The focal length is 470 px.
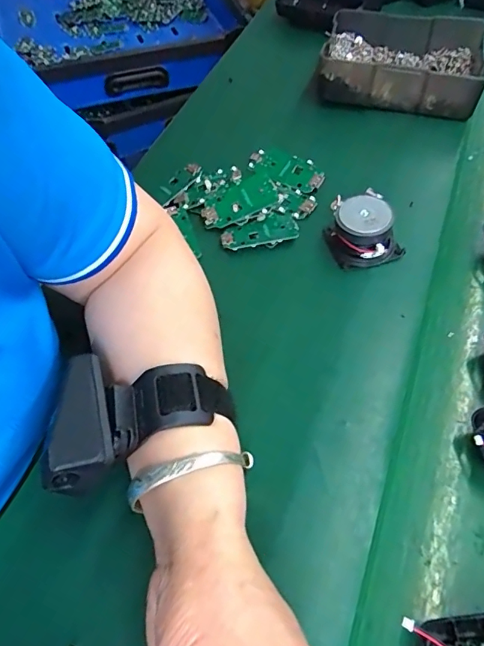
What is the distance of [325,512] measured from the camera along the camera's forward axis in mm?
277

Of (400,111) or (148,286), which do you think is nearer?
(148,286)

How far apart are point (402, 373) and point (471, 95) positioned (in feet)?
0.970

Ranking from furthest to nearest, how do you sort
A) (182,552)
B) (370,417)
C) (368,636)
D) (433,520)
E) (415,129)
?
(415,129) → (370,417) → (433,520) → (368,636) → (182,552)

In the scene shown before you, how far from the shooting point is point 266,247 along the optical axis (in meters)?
0.391

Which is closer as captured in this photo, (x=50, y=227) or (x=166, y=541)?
(x=166, y=541)

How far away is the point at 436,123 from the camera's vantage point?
1.501ft

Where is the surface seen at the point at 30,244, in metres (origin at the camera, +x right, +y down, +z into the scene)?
(-0.109, -0.041, 0.243)

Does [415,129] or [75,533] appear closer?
[75,533]

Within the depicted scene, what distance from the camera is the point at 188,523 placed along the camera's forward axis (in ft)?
0.694

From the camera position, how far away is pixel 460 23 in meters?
0.477

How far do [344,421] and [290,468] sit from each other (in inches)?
1.84

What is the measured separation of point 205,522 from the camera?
212 millimetres

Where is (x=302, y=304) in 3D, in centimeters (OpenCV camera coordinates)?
(4.6, -1.5, 35.7)

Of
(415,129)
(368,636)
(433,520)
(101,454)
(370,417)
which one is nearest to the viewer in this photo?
(101,454)

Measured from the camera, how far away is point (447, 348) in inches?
13.45

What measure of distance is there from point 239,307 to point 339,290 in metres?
0.078

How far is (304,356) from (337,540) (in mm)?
117

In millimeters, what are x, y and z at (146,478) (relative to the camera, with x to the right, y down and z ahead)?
(-45, 73, 229)

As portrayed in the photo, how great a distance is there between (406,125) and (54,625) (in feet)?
1.627

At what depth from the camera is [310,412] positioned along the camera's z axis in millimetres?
312

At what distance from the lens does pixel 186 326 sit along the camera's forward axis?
279mm

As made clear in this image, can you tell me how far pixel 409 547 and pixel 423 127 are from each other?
0.383 meters
